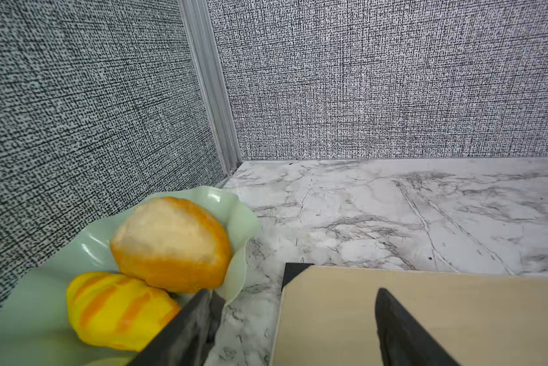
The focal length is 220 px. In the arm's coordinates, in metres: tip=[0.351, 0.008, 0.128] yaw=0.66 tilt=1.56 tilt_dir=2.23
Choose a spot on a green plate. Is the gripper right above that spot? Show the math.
Green plate: at (81, 246)
Spot straight below the gripper: below the picture
Gap right in the picture ≈ -0.248 m
Gap up in the picture ≈ 0.127 m
Picture right, in the arm's axes = (cos(yaw), sin(yaw)) = (cos(0.66), sin(0.66)) = (0.790, 0.613)
Picture up, in the arm's axes = (-sin(yaw), cos(yaw)) = (-0.613, 0.790)
Move = gap right × picture right + gap up × picture up = -0.248 × (0.790, 0.613) + 0.127 × (-0.613, 0.790) = (-0.274, -0.052) m
Goal = tip + move = (0.351, 0.008) + (-0.274, -0.052) = (0.077, -0.044) m
Distance to move = √((-0.274)² + (-0.052)²) = 0.279 m
Lined up (within 0.02 m)? 0.279 ≥ 0.02, so no
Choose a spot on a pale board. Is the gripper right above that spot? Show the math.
Pale board: at (475, 313)
Spot straight below the gripper: below the picture
Gap right in the picture ≈ 0.156 m
Gap up in the picture ≈ 0.056 m
Picture right, in the arm's axes = (cos(yaw), sin(yaw)) = (cos(0.66), sin(0.66)) = (0.790, 0.613)
Picture up, in the arm's axes = (-sin(yaw), cos(yaw)) = (-0.613, 0.790)
Move = gap right × picture right + gap up × picture up = 0.156 × (0.790, 0.613) + 0.056 × (-0.613, 0.790) = (0.089, 0.140) m
Goal = tip + move = (0.351, 0.008) + (0.089, 0.140) = (0.440, 0.148) m
Distance to move = √(0.089² + 0.140²) = 0.166 m
Lined up (within 0.02 m)? 0.166 ≥ 0.02, so no
